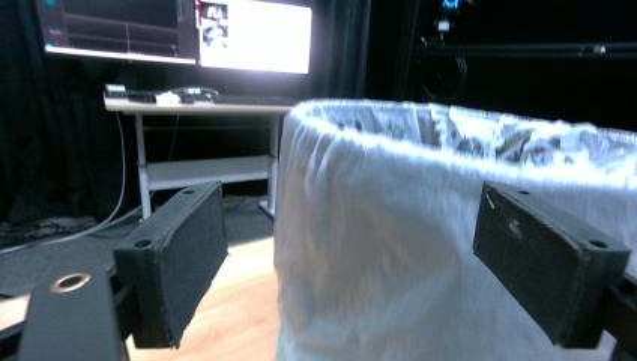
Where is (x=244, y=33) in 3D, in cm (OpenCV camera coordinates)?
(-39.5, -77.3, 170.2)

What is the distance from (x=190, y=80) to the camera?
186.2 cm

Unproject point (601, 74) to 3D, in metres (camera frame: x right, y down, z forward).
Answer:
(0.801, -0.304, 0.920)

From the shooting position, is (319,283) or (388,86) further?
(388,86)

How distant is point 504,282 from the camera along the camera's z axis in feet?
0.280

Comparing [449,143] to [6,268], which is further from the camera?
[6,268]

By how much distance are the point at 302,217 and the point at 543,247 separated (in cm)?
13.1

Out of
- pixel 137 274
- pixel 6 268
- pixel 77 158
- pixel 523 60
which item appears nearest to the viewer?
pixel 137 274

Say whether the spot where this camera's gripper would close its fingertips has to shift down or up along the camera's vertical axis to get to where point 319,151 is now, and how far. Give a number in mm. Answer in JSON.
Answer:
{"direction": "up", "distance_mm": 23}

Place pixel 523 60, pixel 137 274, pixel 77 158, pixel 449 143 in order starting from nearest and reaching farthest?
pixel 137 274, pixel 449 143, pixel 523 60, pixel 77 158

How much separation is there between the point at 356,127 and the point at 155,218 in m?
0.257

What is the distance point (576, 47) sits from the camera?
3.092 feet

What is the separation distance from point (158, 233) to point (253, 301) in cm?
39.6

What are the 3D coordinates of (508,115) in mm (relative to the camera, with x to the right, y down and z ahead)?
(677, -238, 1162)

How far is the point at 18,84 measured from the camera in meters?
1.525

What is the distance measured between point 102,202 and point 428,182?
2.073 metres

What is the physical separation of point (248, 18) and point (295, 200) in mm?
1756

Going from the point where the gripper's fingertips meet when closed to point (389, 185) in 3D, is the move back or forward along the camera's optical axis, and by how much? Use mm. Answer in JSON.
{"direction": "forward", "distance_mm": 31}

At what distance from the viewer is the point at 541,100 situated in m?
1.064

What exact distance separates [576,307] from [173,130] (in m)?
1.993

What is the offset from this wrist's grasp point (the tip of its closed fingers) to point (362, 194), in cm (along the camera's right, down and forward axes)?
(1.1, -0.1, 3.8)

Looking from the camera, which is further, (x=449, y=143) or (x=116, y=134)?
(x=116, y=134)

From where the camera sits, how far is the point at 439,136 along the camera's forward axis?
1.077ft

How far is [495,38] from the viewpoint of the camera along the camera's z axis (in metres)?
1.168

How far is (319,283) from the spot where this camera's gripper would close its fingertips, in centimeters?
9.4

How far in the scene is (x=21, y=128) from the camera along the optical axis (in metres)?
1.580

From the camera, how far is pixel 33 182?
1.686 m
